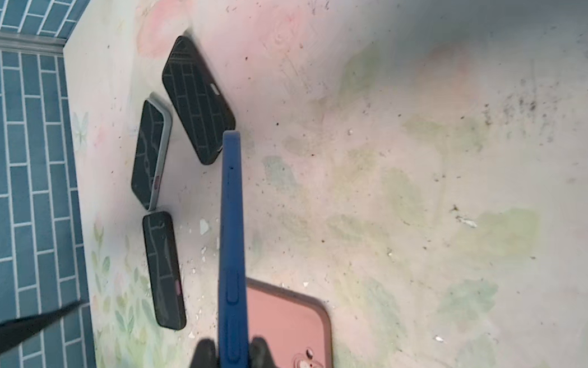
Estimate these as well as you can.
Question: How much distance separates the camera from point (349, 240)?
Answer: 329 mm from the camera.

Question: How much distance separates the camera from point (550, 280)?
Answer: 246 mm from the camera.

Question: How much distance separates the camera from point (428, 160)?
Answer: 280 mm from the camera.

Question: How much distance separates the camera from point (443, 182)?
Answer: 276 mm from the camera.

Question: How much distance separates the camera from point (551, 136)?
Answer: 236 mm from the camera.

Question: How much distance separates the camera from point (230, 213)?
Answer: 105 mm from the camera.

